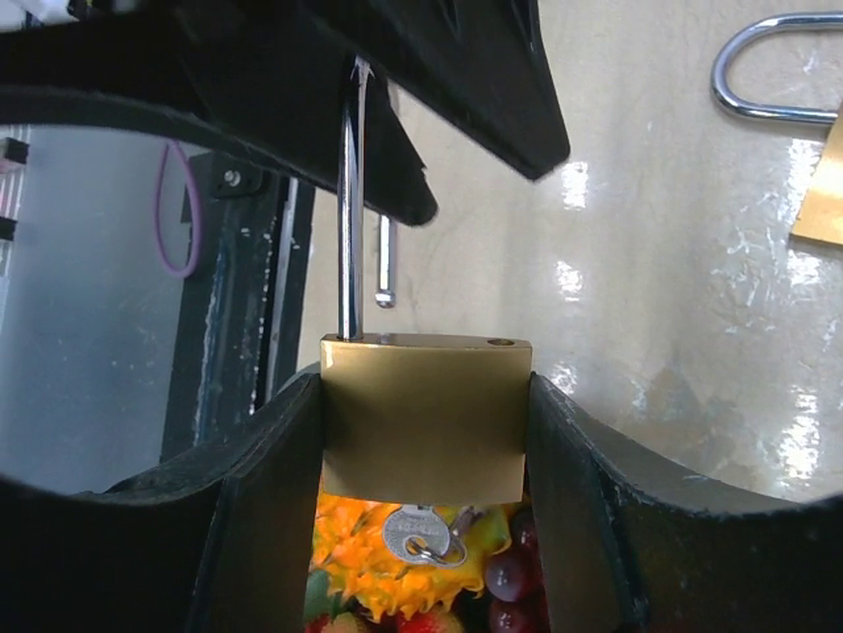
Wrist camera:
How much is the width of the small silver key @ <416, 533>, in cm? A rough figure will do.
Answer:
2cm
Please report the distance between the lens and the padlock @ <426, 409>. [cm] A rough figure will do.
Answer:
14cm
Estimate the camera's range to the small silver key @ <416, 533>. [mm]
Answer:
163mm
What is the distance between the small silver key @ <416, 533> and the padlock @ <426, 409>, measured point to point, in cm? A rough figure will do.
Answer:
5cm
